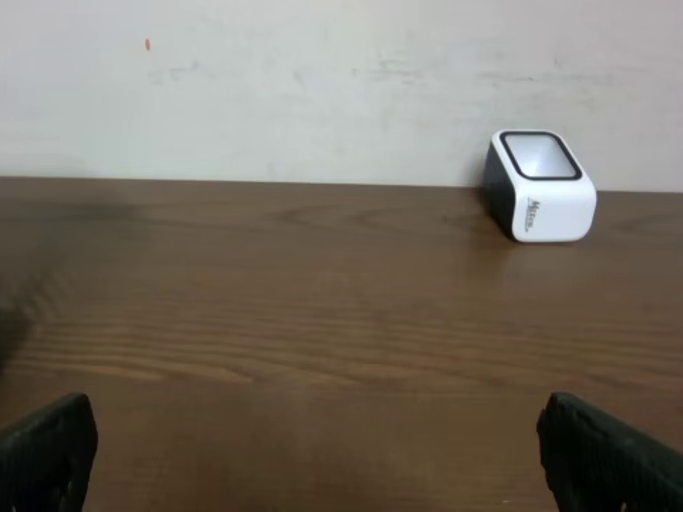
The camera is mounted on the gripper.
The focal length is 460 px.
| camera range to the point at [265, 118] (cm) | 56.3 |
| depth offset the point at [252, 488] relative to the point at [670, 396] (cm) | -7.6 |
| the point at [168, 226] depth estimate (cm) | 49.6 |
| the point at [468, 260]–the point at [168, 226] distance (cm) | 31.9 |
